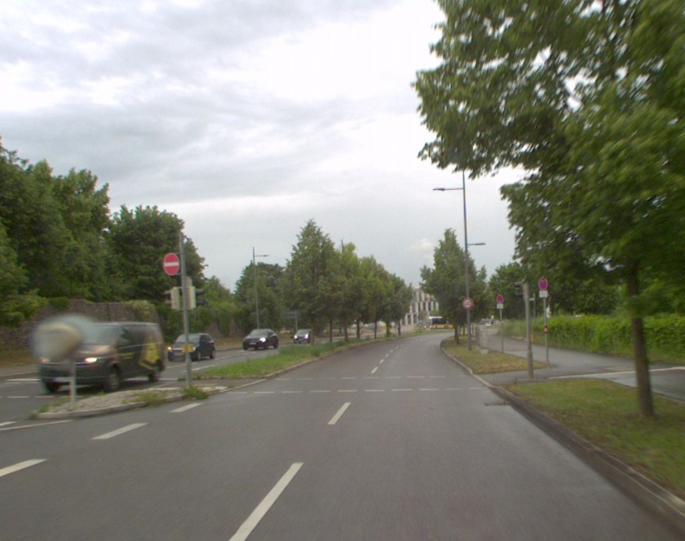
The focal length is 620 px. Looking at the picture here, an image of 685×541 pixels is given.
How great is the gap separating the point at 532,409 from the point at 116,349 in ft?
41.3

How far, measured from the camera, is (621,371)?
16.3 m

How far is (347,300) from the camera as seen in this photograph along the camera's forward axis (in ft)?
150

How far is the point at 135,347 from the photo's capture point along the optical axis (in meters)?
19.2

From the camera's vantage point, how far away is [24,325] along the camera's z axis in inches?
1360

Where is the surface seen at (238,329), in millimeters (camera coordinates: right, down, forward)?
(-10992, 6514, 68903)

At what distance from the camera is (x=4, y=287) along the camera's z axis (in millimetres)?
30479

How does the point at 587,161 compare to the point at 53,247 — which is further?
the point at 53,247

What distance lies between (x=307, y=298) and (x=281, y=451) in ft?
98.1

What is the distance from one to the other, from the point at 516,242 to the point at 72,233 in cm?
4257

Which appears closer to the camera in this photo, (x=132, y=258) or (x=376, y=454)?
(x=376, y=454)

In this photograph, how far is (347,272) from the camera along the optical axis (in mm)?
46405

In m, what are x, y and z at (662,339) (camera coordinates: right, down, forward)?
(10.59, 2.26, 19.47)

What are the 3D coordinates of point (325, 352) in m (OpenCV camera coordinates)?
(-0.81, 4.67, 35.47)

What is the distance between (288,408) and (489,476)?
6.89m

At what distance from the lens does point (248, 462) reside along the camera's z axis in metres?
7.33

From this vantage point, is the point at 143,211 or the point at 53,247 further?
the point at 143,211

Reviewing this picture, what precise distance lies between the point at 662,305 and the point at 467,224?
29166 millimetres

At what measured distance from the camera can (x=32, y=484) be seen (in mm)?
6708

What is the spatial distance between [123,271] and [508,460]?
52181 mm

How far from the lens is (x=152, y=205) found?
60022 mm

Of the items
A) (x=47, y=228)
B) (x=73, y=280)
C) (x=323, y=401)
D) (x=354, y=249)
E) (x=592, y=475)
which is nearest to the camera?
(x=592, y=475)

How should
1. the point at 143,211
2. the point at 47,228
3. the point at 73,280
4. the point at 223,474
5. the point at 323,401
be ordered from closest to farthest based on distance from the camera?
the point at 223,474
the point at 323,401
the point at 47,228
the point at 73,280
the point at 143,211
